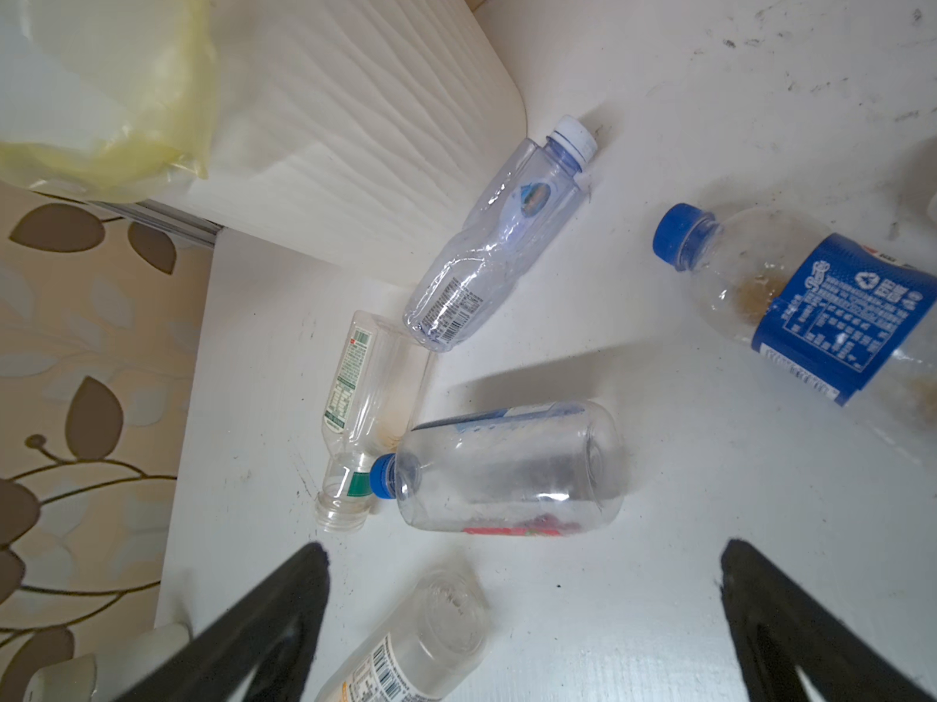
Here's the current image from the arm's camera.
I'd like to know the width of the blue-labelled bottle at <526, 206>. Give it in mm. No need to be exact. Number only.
57
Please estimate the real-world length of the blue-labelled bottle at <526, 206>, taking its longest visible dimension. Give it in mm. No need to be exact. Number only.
180
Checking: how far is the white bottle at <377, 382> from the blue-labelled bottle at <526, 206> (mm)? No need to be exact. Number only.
166
